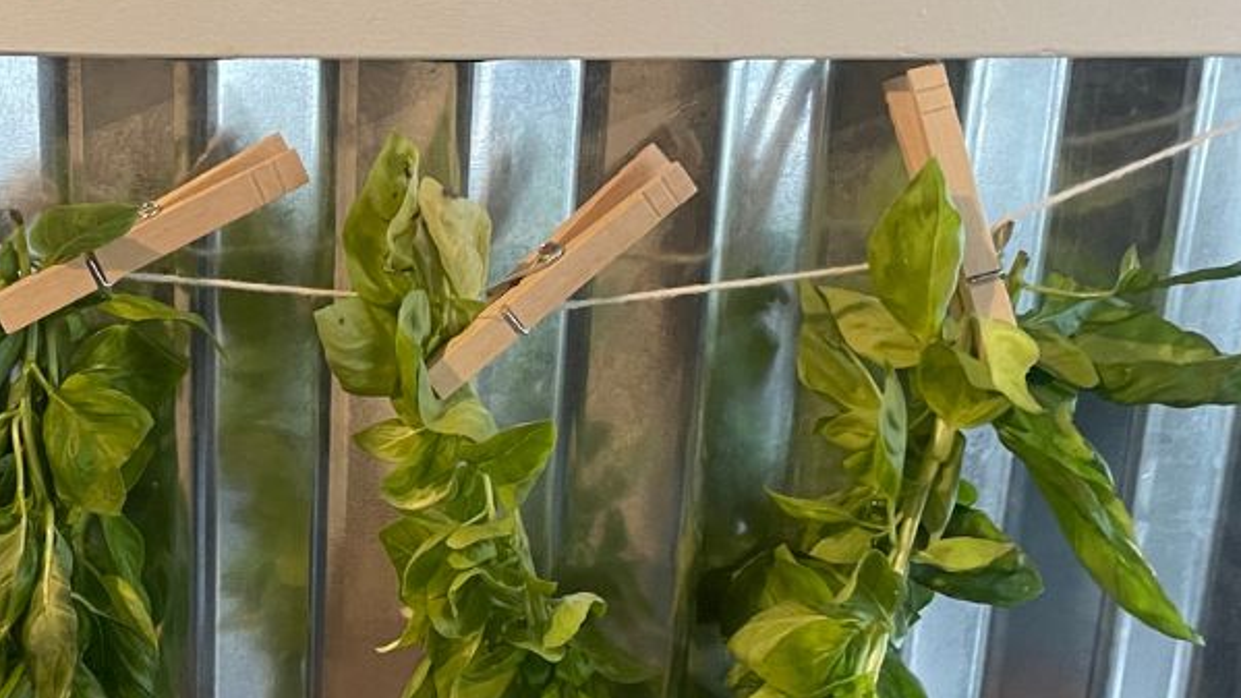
the green leaf seen at (1092, 514) camera distance = 48.6 centimetres
measured depth of the hanging basil bunch seen at (914, 554) = 49.4 centimetres
the hanging basil bunch seen at (914, 554)–the green leaf seen at (1092, 514) distance = 4.0 centimetres
point-to-point distance point (676, 34)–point (651, 299) = 6.3 centimetres
